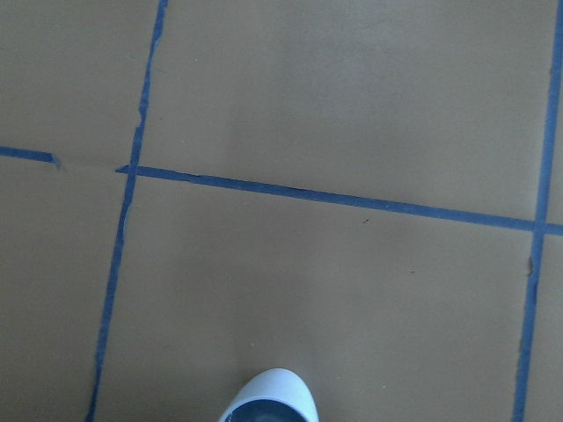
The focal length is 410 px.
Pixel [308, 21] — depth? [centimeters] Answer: 41.3 cm
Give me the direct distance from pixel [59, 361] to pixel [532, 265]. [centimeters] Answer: 47.2 cm
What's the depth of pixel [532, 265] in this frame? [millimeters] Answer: 379 mm
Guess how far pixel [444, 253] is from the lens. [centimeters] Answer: 38.6 cm
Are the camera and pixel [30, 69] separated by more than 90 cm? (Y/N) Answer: N
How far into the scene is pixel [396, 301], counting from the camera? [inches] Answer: 15.3 in
